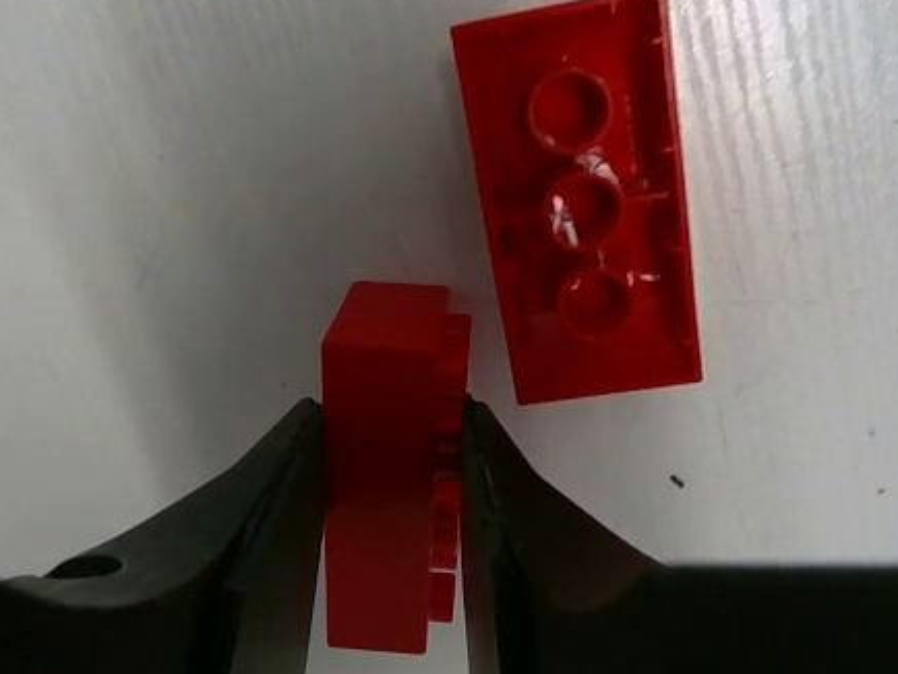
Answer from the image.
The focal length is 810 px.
the red lego @ (567, 87) width, estimated (cm): 3.1
the red lego @ (567, 87) longest dimension (cm): 6.2
